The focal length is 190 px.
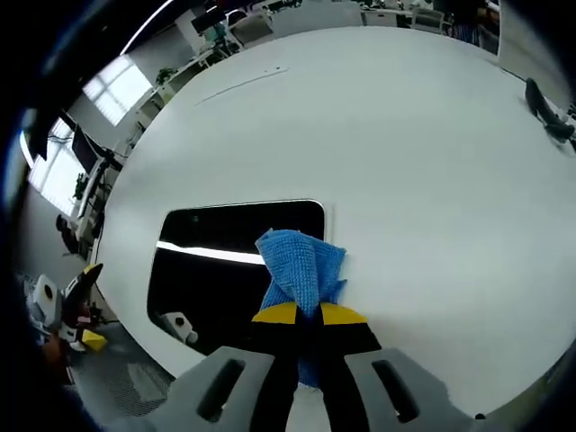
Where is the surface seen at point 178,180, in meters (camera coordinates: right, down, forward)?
(-0.200, -0.063, 0.263)

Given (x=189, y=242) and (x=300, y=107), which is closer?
(x=189, y=242)

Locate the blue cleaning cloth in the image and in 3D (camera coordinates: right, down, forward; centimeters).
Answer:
[301, 265], at (0.2, 2.6, 10.3)

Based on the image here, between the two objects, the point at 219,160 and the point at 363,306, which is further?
the point at 219,160

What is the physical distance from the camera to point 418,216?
0.138m

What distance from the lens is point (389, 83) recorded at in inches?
8.96

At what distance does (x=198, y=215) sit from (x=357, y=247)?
0.589ft

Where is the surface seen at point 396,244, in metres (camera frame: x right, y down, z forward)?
(0.077, 0.020, 0.135)

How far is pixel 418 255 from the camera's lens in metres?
0.126

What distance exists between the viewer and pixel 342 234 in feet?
0.492

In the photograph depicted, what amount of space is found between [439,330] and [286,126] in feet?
0.920

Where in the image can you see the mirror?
(225,256)

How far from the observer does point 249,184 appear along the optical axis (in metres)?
0.204

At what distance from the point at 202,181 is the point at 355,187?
0.654 ft

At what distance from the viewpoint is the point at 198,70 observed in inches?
99.11

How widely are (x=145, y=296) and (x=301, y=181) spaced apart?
0.275m

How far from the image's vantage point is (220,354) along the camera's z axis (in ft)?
0.171

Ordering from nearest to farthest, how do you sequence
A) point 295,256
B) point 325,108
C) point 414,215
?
point 295,256 → point 414,215 → point 325,108

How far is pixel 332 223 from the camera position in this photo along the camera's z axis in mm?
156
